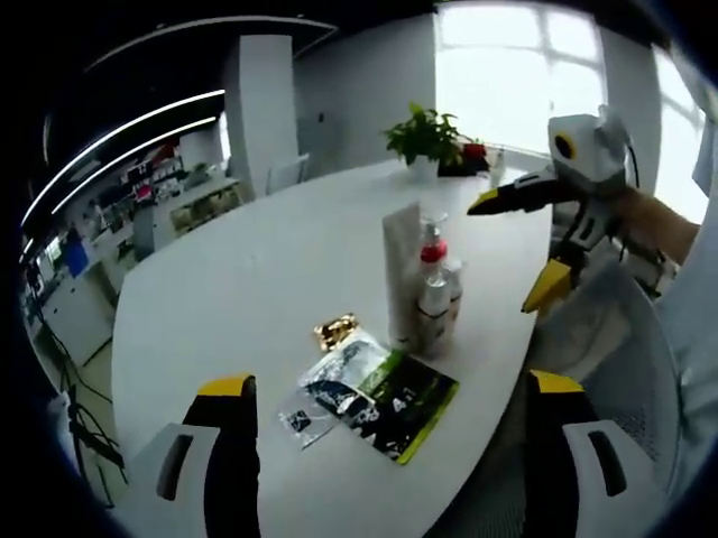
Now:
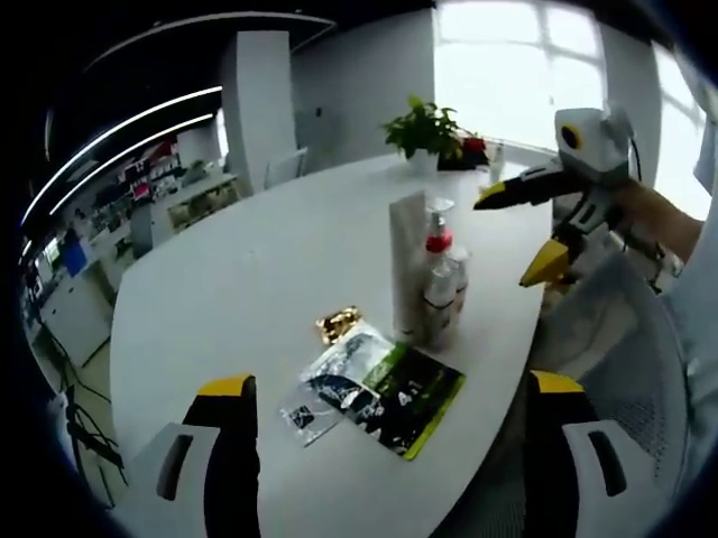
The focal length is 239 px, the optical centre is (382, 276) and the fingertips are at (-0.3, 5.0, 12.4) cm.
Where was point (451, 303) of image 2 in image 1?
[445, 312]
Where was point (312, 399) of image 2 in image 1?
[309, 403]
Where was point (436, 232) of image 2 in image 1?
[431, 242]
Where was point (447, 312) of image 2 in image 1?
[441, 321]
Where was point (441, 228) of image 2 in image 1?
[436, 238]
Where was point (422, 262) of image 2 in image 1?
[416, 273]
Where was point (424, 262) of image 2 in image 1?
[418, 273]
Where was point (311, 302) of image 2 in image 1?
[310, 308]
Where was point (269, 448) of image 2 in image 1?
[268, 450]
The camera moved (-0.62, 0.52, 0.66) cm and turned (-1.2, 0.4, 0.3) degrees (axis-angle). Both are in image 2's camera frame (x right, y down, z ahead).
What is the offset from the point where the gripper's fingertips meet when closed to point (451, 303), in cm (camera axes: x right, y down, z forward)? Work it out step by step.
Match in image 1: (445, 312)
Lens distortion: small
Corrected for the turn = (445, 312) rotated by (1.2, -0.4, -0.3) degrees = (443, 307)
Disparity in x = 443 − 451 = -8 px, too small to triangulate
Estimated depth ≈ 23.5 cm
Right of the camera ≈ 7.0 cm
Down from the camera ≈ 2.8 cm
From the fingertips = (right, down, depth) − fingertips = (7.0, 2.8, 23.5) − (-0.3, 5.0, 12.4) = (7.3, -2.2, 11.1) cm
Is that point where the fingertips would close? no
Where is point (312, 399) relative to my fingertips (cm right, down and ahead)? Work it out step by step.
Match in image 1: (309, 403)
Lens distortion: too large to triangulate
Estimated depth ≈ 23.3 cm
Right of the camera ≈ -7.8 cm
Down from the camera ≈ 13.8 cm
From the fingertips = (right, down, depth) − fingertips = (-7.8, 13.8, 23.3) − (-0.3, 5.0, 12.4) = (-7.5, 8.8, 10.9) cm
Is that point where the fingertips would close? no
